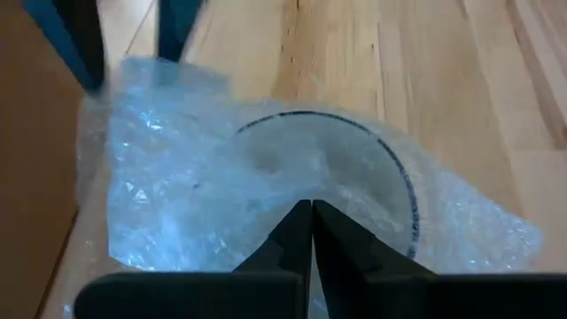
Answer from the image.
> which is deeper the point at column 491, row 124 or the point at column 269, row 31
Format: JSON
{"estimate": "point at column 269, row 31"}
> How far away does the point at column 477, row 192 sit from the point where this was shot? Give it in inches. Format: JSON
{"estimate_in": 8.3}
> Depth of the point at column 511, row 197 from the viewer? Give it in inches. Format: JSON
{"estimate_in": 8.1}
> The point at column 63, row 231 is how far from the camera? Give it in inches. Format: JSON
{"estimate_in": 8.7}
